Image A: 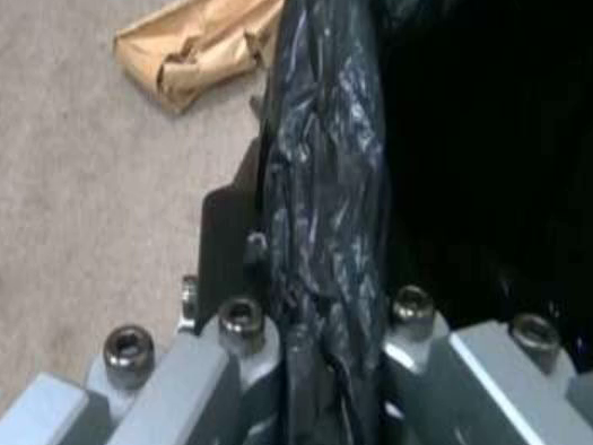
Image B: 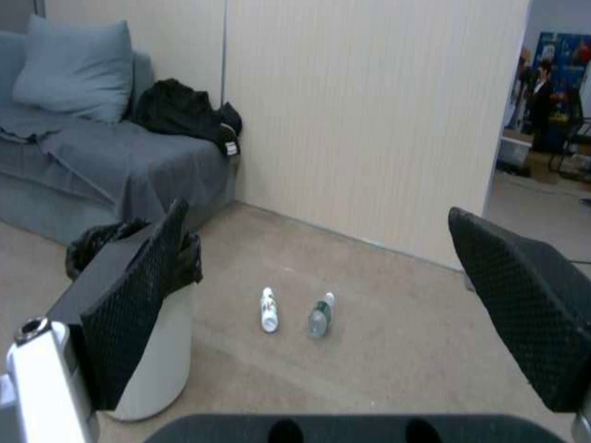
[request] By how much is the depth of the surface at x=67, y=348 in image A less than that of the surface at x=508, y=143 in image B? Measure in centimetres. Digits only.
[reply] 314.8
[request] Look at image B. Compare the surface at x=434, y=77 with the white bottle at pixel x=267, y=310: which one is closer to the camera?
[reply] white bottle at pixel x=267, y=310
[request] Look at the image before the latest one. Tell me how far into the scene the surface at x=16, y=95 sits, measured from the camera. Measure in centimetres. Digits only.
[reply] 51.0
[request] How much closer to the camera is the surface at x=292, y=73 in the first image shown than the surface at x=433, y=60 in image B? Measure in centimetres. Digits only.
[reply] 117.8
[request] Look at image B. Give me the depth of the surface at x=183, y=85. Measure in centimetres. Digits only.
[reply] 172.7
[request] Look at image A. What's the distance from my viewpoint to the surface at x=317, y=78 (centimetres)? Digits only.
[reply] 11.6
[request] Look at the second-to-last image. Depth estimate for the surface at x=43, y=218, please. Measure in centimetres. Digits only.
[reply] 46.1
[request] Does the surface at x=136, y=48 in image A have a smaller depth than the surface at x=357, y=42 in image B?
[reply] yes
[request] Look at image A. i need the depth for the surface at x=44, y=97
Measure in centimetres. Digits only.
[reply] 51.0
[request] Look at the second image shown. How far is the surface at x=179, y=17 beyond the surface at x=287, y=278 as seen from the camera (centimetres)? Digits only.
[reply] 49.1
